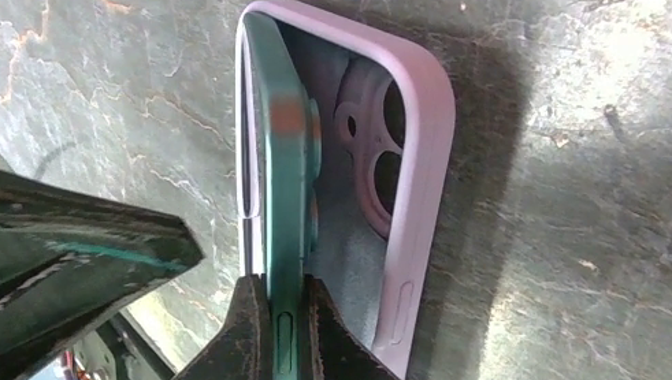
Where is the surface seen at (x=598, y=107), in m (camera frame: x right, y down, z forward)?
(0.048, -0.015, 0.112)

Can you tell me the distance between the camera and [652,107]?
0.347 ft

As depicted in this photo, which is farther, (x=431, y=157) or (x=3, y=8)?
(x=3, y=8)

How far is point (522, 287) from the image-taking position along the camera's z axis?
0.136 meters

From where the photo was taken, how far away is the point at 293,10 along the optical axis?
14.8 cm

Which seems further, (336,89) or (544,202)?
(336,89)

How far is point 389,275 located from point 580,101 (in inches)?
2.21

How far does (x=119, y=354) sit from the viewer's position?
356mm

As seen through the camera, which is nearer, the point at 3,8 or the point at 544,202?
the point at 544,202

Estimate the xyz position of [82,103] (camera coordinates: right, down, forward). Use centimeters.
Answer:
(-12.4, -4.2, 28.2)

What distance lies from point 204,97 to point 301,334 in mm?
121

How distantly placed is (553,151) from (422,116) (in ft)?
0.088

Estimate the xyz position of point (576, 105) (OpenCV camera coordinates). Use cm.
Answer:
(4.5, -1.6, 11.5)

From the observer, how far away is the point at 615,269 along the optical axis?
0.119 meters

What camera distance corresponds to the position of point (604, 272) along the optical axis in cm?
12.1

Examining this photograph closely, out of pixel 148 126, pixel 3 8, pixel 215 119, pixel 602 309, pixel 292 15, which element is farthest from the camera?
pixel 3 8

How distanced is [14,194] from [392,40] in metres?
0.104

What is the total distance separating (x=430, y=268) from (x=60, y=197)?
0.337 ft

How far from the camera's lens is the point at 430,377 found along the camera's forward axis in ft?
0.550

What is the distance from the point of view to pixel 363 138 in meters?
0.150

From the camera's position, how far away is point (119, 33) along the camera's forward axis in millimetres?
232

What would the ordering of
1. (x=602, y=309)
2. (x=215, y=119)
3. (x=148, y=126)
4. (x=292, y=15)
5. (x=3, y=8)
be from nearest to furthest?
1. (x=602, y=309)
2. (x=292, y=15)
3. (x=215, y=119)
4. (x=148, y=126)
5. (x=3, y=8)

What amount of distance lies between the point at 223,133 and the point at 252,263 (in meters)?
0.047
